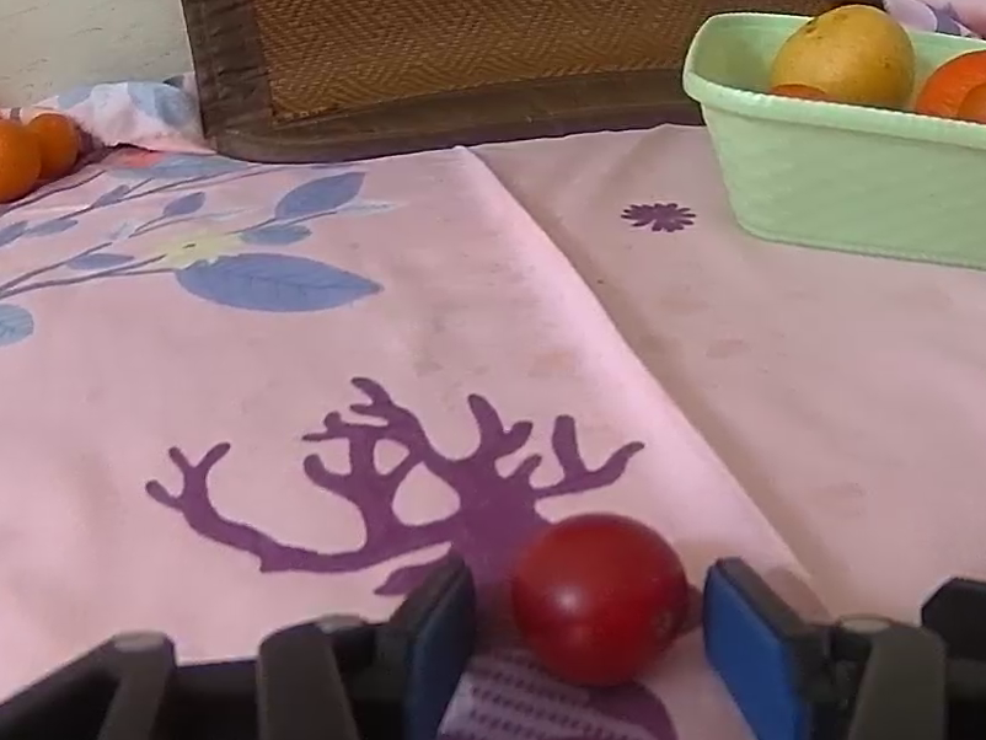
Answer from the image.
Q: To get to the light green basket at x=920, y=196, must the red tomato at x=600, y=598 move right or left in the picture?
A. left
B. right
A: B
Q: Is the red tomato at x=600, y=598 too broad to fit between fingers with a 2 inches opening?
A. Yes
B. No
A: B
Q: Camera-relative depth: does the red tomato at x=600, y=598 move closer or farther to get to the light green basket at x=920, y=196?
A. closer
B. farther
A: B
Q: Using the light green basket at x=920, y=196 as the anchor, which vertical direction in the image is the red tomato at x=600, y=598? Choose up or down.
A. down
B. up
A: A
